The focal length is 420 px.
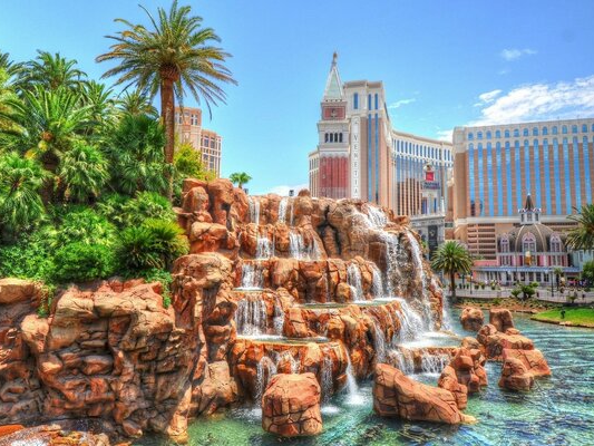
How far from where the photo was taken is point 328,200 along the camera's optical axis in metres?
36.7

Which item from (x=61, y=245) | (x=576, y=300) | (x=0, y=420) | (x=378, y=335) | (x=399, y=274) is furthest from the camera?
(x=576, y=300)

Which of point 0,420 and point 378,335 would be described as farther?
point 378,335

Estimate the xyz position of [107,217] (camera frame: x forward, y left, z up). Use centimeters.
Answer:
(2206, 1007, 26)

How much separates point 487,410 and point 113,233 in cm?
1854

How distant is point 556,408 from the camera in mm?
17681

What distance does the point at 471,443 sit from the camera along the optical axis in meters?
14.2

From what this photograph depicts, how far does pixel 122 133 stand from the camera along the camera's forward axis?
24.7 metres

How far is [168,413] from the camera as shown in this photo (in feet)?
49.6

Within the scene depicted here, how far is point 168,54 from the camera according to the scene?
25834 millimetres

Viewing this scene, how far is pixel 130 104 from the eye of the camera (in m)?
35.2

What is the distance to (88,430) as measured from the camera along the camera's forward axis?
14.0m

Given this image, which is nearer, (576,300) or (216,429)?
(216,429)

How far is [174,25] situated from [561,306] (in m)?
50.1

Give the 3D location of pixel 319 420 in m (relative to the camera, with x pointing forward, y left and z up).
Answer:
(14.90, -0.79, -7.07)

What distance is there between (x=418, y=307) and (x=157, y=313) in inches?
875

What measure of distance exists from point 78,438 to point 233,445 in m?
4.96

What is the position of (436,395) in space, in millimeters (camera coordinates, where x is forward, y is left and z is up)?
(16175, -5387, -6665)

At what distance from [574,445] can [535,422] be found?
205 cm

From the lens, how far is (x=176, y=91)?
27989 millimetres

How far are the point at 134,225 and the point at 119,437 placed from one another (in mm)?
9983

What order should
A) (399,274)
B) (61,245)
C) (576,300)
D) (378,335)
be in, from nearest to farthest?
(61,245), (378,335), (399,274), (576,300)
